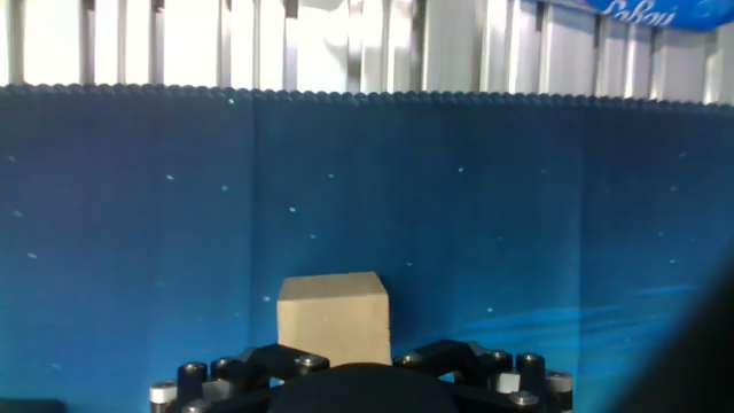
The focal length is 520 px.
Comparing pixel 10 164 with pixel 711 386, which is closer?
pixel 10 164

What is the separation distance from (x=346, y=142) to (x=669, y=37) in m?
0.226

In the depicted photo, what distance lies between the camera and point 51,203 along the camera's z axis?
0.313 metres

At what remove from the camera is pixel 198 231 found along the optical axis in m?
0.323

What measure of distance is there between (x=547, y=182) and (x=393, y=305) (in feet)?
0.426

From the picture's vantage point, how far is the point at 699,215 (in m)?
0.357

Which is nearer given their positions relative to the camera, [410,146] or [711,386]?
[410,146]

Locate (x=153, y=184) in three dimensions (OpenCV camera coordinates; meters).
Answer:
(-0.133, -0.011, 0.318)

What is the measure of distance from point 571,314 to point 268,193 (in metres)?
0.217

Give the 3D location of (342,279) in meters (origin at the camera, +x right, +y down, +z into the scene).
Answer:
(-0.017, 0.048, 0.320)

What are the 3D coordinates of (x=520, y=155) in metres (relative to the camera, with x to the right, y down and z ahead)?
(0.098, -0.030, 0.340)

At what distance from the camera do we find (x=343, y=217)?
1.088 ft

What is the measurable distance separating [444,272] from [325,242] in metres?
0.081

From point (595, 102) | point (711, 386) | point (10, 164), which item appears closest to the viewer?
point (10, 164)

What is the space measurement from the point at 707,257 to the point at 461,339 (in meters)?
0.181

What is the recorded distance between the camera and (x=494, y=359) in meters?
0.151

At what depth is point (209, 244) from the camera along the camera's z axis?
1.063 ft

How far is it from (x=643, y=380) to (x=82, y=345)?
0.370m

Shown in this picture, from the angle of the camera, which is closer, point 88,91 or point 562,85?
point 88,91

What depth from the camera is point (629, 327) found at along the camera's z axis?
356 millimetres

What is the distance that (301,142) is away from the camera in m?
0.326

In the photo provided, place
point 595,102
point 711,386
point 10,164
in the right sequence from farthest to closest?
point 711,386 > point 595,102 > point 10,164

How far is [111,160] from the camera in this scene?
315mm
